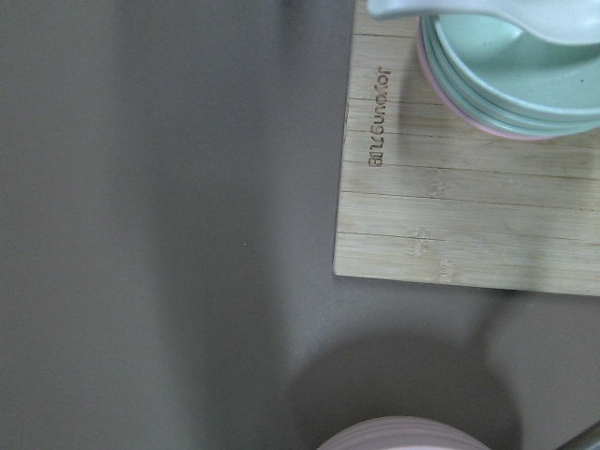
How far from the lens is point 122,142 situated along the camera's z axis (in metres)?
0.341

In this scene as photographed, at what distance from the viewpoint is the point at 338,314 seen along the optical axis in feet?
1.138

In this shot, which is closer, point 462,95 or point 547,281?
point 462,95

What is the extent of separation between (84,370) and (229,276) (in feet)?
0.485

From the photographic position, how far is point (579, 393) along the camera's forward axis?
0.344 meters

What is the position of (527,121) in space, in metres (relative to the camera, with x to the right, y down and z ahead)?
(0.113, -0.051, 0.217)

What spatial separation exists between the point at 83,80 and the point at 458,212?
0.305m

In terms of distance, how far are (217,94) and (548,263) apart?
281 mm

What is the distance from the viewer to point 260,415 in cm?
35.9

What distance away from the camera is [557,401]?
0.346 meters

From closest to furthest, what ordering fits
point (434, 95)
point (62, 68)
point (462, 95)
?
point (462, 95) → point (434, 95) → point (62, 68)

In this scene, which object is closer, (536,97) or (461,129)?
(536,97)

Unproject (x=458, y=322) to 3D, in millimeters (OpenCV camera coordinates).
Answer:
(125, 79, 343)

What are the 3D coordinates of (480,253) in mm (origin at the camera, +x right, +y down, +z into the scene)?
(134, 22, 323)

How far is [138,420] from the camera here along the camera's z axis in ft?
1.195

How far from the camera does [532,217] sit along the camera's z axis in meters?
0.319

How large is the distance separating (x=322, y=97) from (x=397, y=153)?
0.071 meters

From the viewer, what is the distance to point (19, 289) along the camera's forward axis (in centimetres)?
35.7

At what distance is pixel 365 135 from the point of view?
1.041ft

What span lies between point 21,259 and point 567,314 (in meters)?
0.440

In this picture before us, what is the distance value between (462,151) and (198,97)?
0.665 ft

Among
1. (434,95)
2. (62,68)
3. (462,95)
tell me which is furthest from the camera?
(62,68)

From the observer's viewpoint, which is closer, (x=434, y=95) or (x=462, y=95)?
(x=462, y=95)
